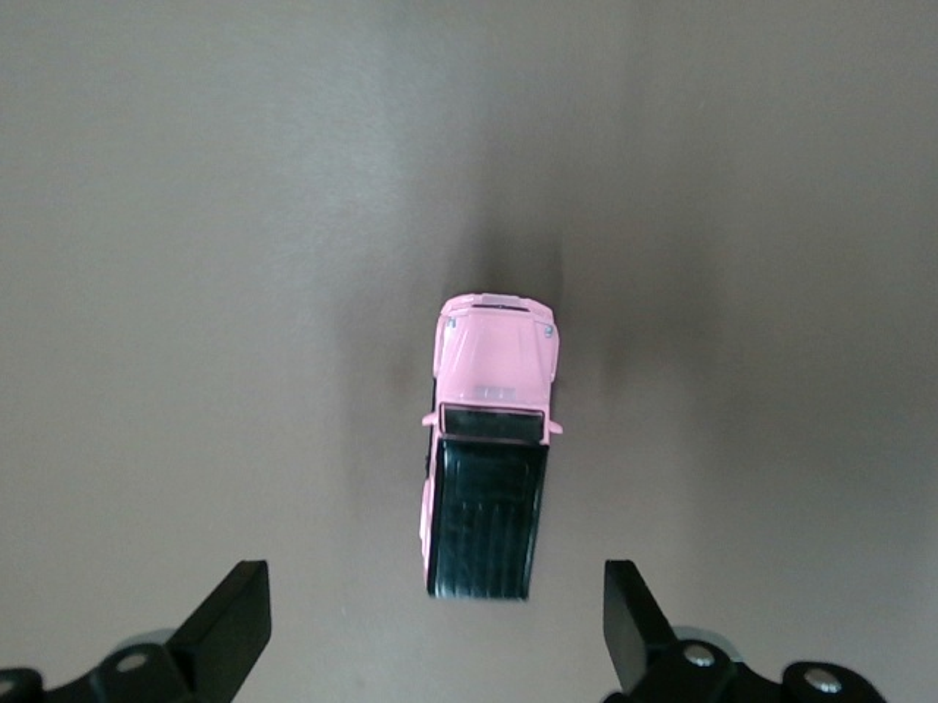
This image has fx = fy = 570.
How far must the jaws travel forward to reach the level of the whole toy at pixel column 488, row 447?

0.055 m.

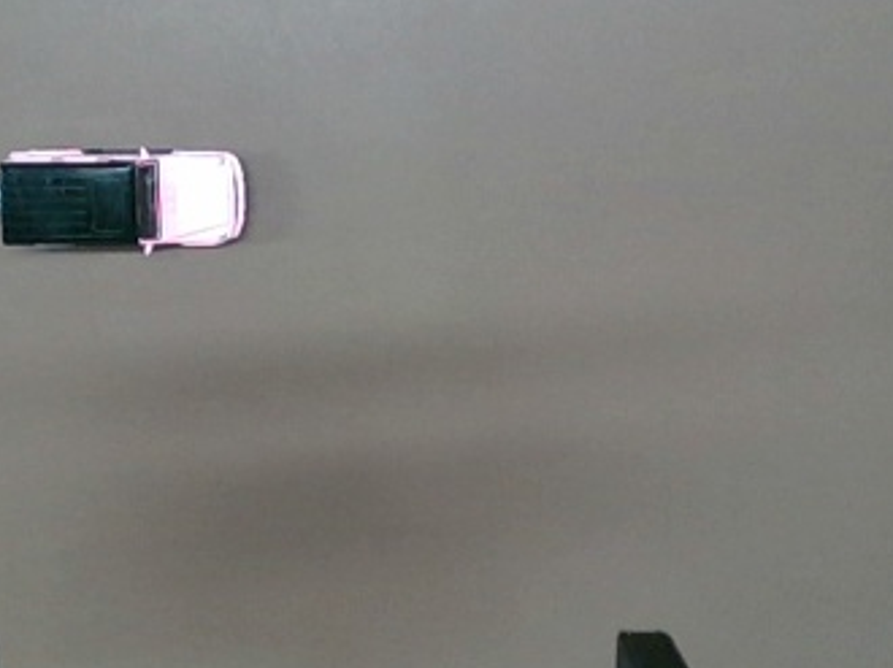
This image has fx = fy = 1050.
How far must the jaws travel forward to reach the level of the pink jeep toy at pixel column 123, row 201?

0.399 m.

